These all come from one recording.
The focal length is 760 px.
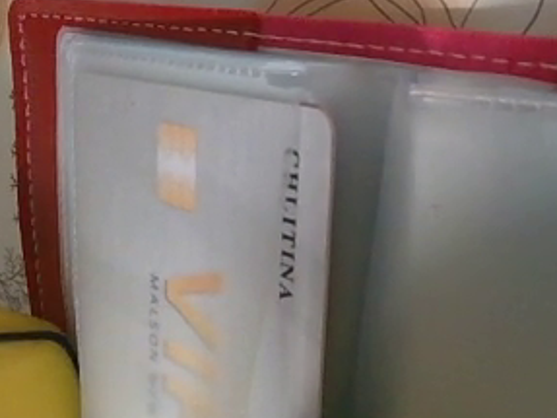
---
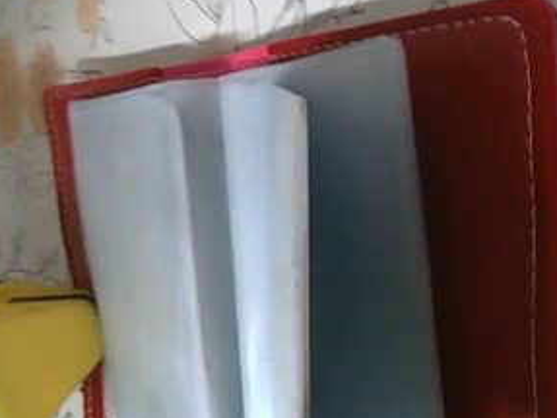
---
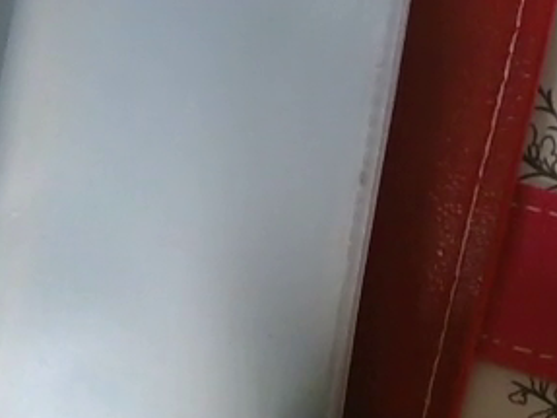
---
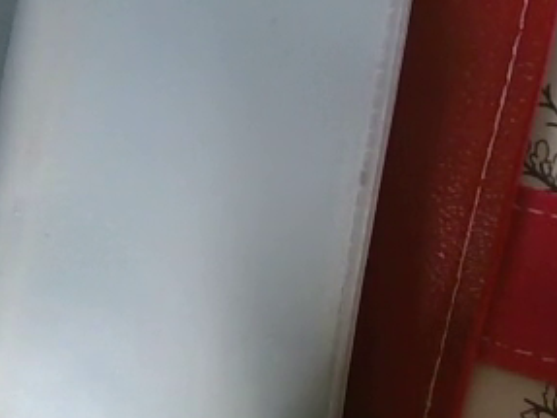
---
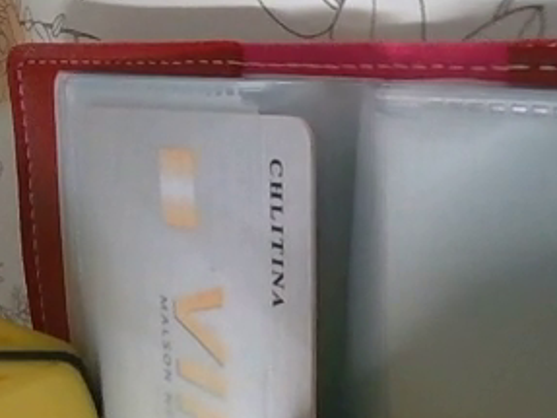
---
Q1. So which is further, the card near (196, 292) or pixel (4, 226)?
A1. Pixel (4, 226)

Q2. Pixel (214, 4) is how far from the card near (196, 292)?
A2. 0.045 meters

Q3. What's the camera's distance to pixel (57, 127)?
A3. 0.133 meters

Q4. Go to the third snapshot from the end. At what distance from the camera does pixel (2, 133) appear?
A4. 0.107 meters

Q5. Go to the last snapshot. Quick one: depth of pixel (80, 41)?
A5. 0.148 meters

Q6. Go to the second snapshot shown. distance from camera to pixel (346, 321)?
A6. 0.122 meters

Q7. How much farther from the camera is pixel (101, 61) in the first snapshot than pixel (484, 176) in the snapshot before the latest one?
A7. 0.024 meters

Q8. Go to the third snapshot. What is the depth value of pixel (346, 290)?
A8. 0.084 meters

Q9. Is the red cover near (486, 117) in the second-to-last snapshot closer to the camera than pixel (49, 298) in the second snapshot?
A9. Yes

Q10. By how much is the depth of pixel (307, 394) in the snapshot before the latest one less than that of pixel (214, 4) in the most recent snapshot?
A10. 0.031 meters

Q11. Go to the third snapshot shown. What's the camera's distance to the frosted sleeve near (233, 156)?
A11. 0.090 meters

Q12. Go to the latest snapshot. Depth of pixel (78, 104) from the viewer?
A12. 0.126 meters

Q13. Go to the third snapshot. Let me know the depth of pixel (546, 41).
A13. 0.087 meters

